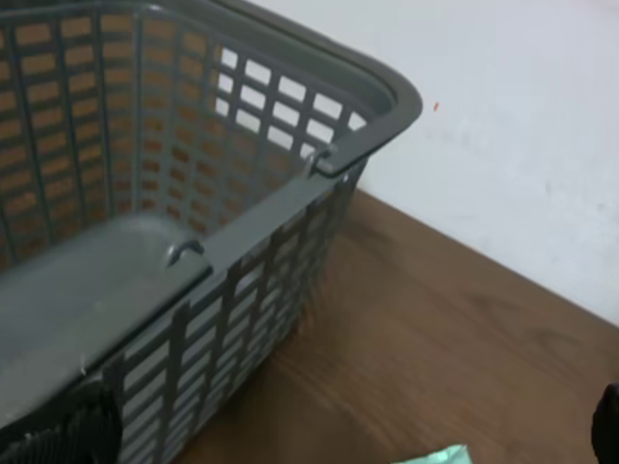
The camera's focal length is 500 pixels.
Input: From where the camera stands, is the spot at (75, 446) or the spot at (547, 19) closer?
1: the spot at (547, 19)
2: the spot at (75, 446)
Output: 2
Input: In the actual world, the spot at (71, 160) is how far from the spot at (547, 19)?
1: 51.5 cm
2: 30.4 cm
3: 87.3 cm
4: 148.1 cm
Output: 1
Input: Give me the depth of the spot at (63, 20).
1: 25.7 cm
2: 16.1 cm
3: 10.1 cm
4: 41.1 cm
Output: 4
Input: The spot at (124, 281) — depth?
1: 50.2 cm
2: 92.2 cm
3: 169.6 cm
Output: 1
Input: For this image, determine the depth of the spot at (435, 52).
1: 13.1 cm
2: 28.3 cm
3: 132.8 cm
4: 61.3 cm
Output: 4
